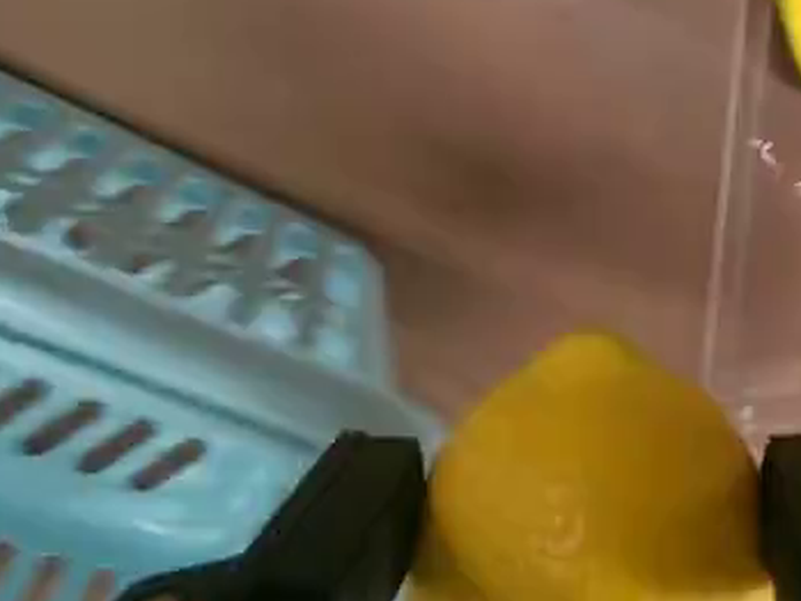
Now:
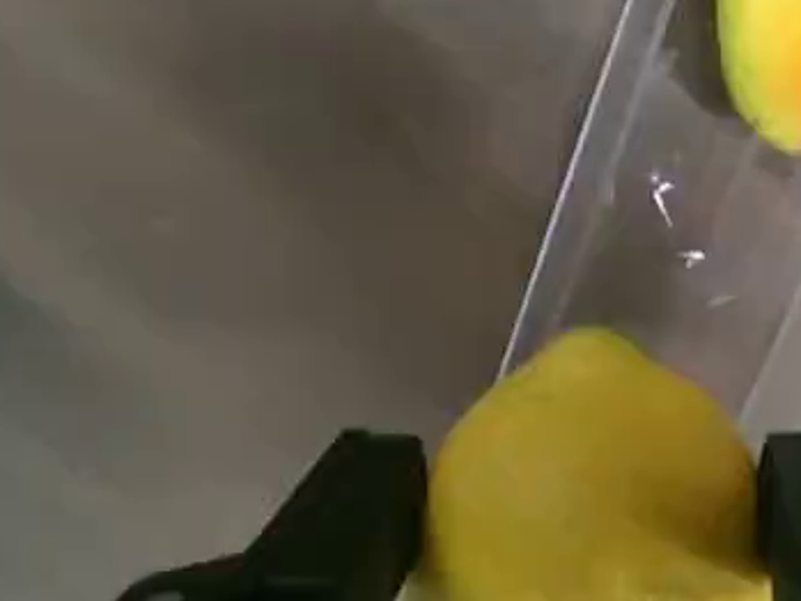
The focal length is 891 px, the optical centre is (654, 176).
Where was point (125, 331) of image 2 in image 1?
[511, 287]
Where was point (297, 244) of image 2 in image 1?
[590, 218]
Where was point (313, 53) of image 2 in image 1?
[581, 113]
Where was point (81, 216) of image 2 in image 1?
[482, 228]
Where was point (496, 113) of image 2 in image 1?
[680, 121]
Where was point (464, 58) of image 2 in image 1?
[657, 96]
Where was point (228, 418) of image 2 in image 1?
[571, 327]
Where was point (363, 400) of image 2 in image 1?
[640, 301]
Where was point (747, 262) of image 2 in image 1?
out of view
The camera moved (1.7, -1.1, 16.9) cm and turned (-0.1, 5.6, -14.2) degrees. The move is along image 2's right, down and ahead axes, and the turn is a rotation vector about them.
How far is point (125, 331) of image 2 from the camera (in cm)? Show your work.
Match in image 1: (511, 287)
Lens distortion: small
Corrected for the turn = (511, 287) rotated by (0.1, -5.6, 14.2) degrees = (397, 238)
Parallax in x = 397 − 125 = 272 px
Pixels from centre = 397 − 654 = -257 px
Depth = (focal length × move right − pixels from centre × move ahead) / parallax = (891 × 1.7 − (-257) × 16.9) / 272 = (1514.7 − (-4343.3)) / 272 = 5858 / 272 = 21.5 cm
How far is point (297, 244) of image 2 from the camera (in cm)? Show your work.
Match in image 1: (590, 218)
Lens distortion: small
Corrected for the turn = (590, 218) rotated by (0.1, -5.6, 14.2) degrees = (494, 189)
Parallax in x = 494 − 297 = 197 px
Pixels from centre = 494 − 654 = -160 px
Depth = (focal length × move right − pixels from centre × move ahead) / parallax = (891 × 1.7 − (-160) × 16.9) / 197 = (1514.7 − (-2704)) / 197 = 4218.7 / 197 = 21.4 cm
